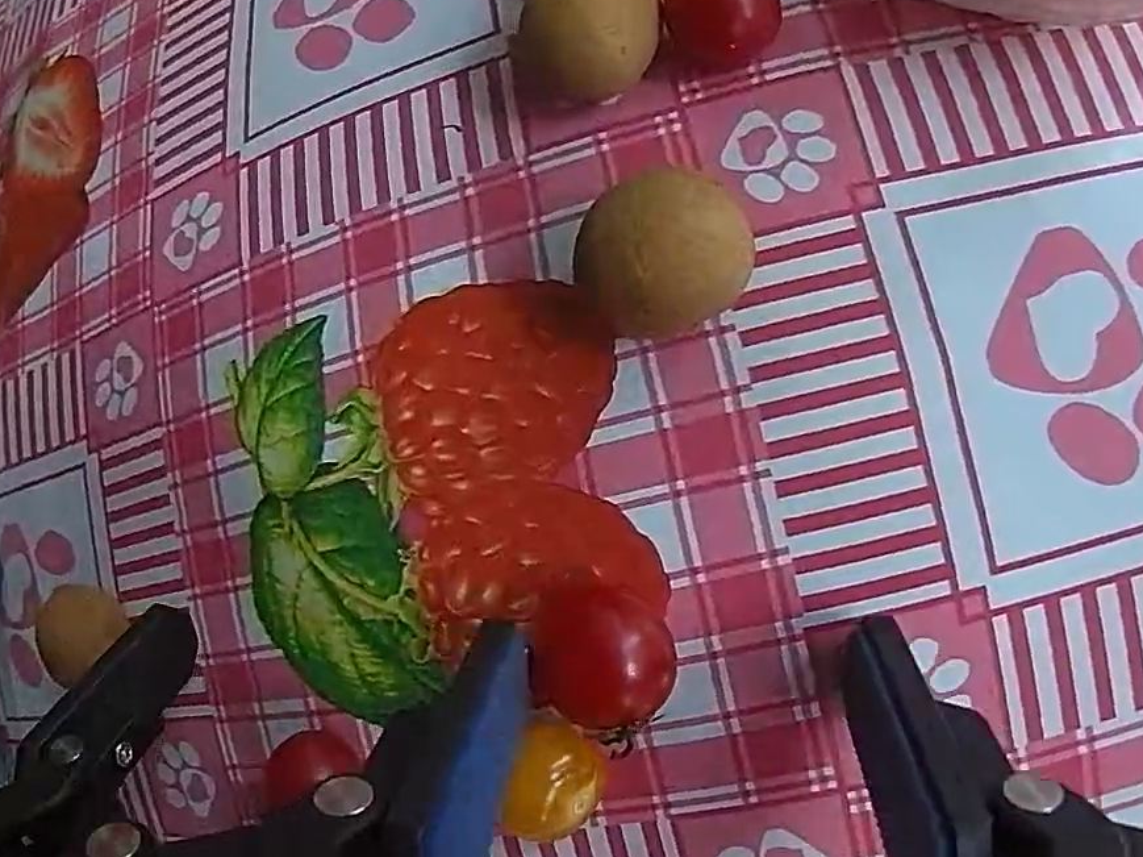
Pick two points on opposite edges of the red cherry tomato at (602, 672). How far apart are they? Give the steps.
Real size ≈ 2.3 cm
Edges: (602, 586), (602, 732)
Size in the image = 732 - 586 = 146 px
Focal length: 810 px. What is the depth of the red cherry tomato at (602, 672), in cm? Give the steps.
Distance from the camera = focal length * real size / size in the image = 810 * 2.3 / 146 = 12.8 cm
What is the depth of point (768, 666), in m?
0.129
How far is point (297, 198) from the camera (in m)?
0.153
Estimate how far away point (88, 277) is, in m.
0.166
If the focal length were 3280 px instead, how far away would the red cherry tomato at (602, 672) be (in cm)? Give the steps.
Distance from the camera = focal length * real size / size in the image = 3280 * 2.3 / 146 = 51.7 cm
